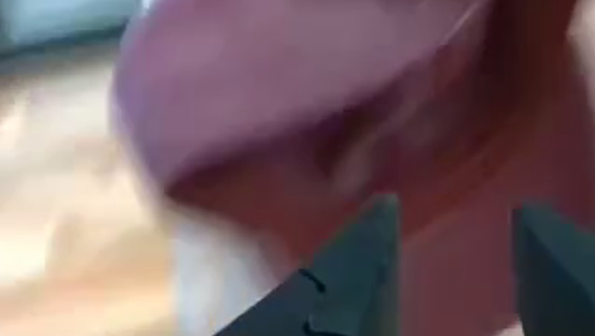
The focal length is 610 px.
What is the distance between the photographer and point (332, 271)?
0.077 metres

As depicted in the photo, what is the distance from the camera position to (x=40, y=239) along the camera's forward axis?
35.9cm

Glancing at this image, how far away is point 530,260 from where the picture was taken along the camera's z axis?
9.0 cm

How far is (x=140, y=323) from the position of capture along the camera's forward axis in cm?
32.9

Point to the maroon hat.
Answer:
[364,56]

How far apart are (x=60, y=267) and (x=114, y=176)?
0.056 meters

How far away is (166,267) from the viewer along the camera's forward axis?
13.45 inches

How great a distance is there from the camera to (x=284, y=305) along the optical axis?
69 millimetres

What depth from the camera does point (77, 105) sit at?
1.311 feet

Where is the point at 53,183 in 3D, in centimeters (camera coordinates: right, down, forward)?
(-13.6, 0.8, 37.5)

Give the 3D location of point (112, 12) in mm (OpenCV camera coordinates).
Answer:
(-125, -108, 438)

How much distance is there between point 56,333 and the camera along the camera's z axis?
332mm

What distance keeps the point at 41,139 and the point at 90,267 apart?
0.093 meters
